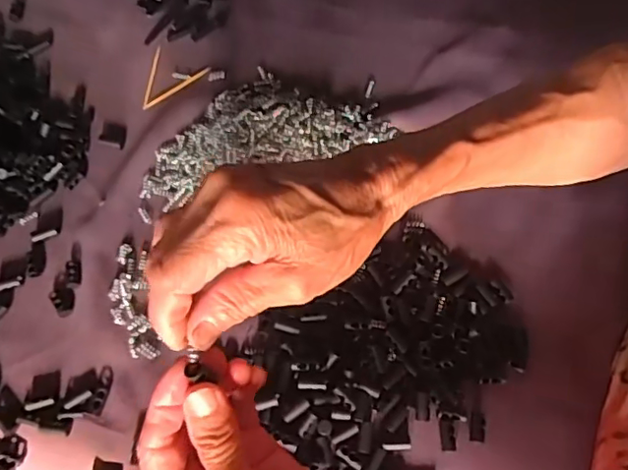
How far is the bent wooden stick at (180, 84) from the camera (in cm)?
45.1
